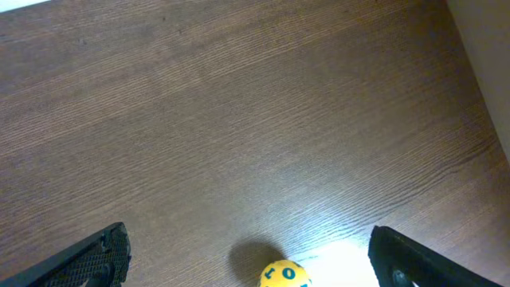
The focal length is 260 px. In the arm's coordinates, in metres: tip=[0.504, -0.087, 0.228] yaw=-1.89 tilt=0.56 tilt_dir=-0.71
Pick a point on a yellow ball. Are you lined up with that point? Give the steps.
Yellow ball: at (284, 274)
Going straight down, the gripper lands at: (210, 185)
Offset right in the picture ≈ 0.079 m
Offset up in the picture ≈ -0.094 m
Picture right, in the arm's axes = (cos(yaw), sin(yaw)) = (cos(-1.89), sin(-1.89)) = (-0.314, -0.949)
Picture up, in the arm's axes = (-sin(yaw), cos(yaw)) = (0.949, -0.314)
Move = offset right * picture right + offset up * picture up = 0.079 * (-0.314, -0.949) + (-0.094) * (0.949, -0.314) = (-0.114, -0.045) m
Target = tip + move = (0.504, -0.087) + (-0.114, -0.045) = (0.390, -0.132) m
Length of the move = sqrt((-0.114)^2 + (-0.045)^2) = 0.123 m
Lined up (within 0.02 m)? 0.123 >= 0.02, so no
